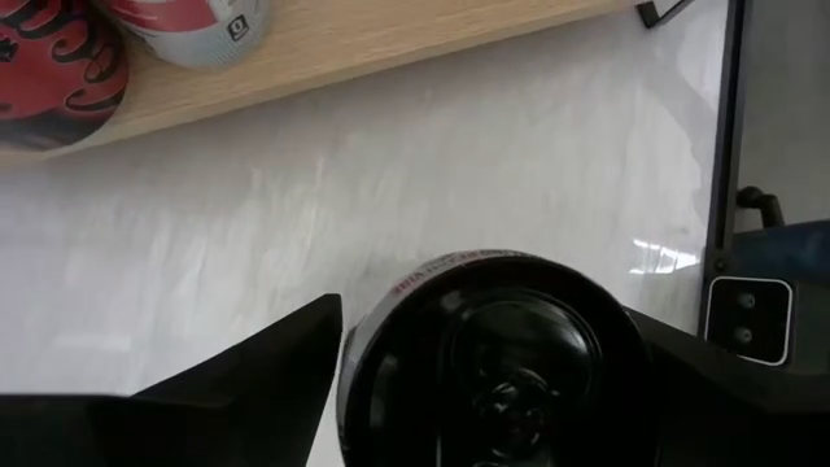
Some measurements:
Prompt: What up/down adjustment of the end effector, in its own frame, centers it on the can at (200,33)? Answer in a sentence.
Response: Move 7.3 centimeters up.

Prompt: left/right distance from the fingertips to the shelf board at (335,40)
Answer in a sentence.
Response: It comes to 4.7 centimeters to the left.

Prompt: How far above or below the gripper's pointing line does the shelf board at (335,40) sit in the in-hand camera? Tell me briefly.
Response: Estimate: 7.4 centimeters up.

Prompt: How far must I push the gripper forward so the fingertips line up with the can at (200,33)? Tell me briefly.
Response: 6.4 centimeters in the pointing direction.

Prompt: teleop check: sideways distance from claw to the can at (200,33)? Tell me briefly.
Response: About 8.7 centimeters to the left.

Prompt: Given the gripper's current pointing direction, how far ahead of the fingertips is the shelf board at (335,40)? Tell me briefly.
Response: Still 10.2 centimeters.

